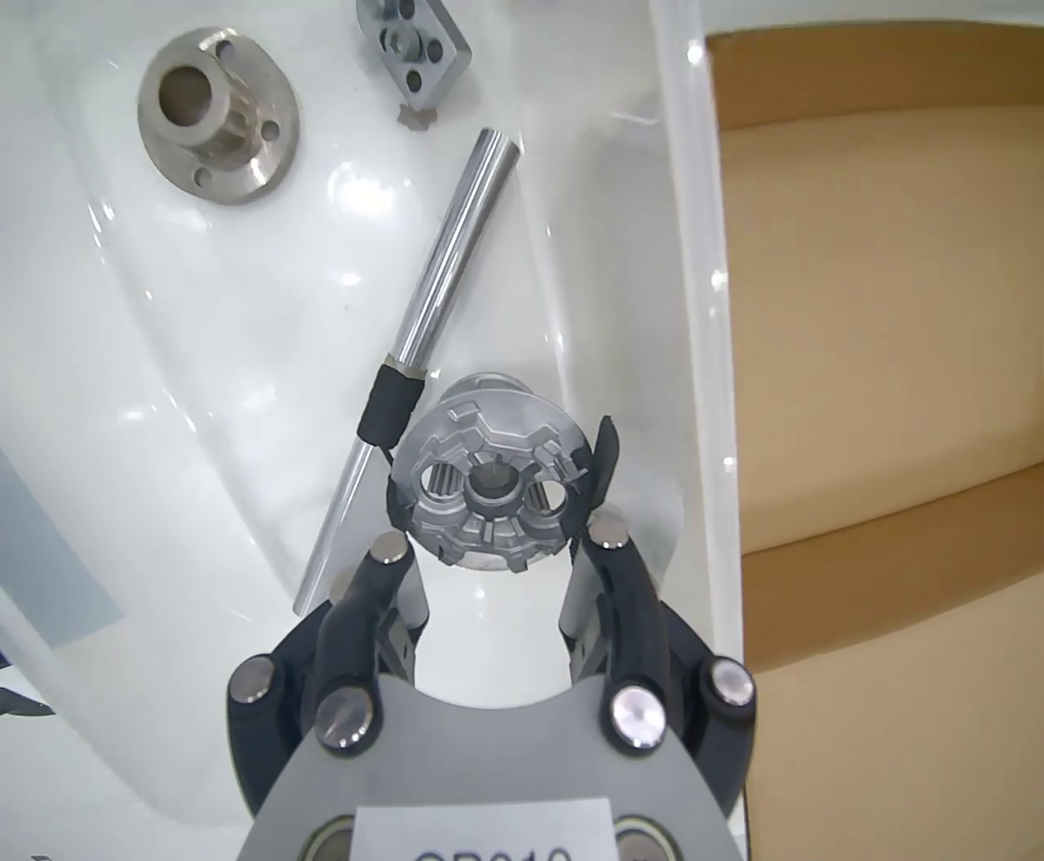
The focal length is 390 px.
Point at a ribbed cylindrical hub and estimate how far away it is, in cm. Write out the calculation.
Location: (481, 457)
Edges: (417, 422), (571, 537)
Apparent span = sqrt((571 - 417)**2 + (537 - 422)**2) = 192 px
Real span ~ 5.4 cm
Depth = focal length * real span / apparent span = 390 * 5.4 / 192 = 11.0 cm
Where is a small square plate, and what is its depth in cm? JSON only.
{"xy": [412, 41], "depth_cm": 11.6}
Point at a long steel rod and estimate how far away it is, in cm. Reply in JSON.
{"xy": [444, 269], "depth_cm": 15.2}
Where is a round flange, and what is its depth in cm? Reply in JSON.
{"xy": [216, 134], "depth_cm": 12.1}
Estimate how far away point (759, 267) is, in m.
0.17
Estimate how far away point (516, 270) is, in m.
0.16
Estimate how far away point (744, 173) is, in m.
0.15
